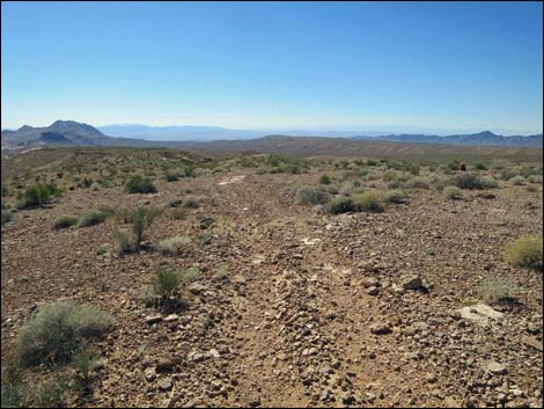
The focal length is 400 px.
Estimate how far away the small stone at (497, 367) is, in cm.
491.4
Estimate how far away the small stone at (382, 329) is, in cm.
589.1
